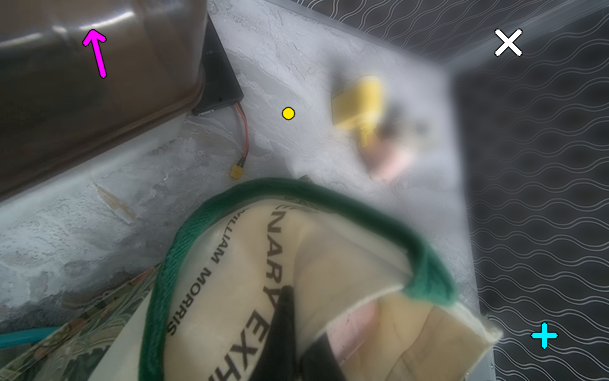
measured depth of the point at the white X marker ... 571 mm
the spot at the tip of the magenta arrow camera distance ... 69 mm
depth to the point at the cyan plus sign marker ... 555 mm
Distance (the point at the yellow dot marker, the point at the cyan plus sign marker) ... 838 mm
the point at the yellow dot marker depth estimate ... 350 mm
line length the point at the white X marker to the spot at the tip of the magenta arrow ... 860 mm
